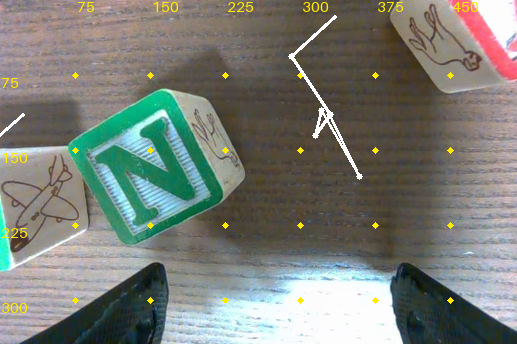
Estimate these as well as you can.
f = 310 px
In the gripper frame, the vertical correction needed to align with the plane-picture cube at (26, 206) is 28 millimetres up.
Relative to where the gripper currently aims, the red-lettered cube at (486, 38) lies 44 millimetres right and 69 millimetres up.
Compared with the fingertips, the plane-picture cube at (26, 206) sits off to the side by 66 millimetres left.
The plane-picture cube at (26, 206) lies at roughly 82 millimetres from the camera.
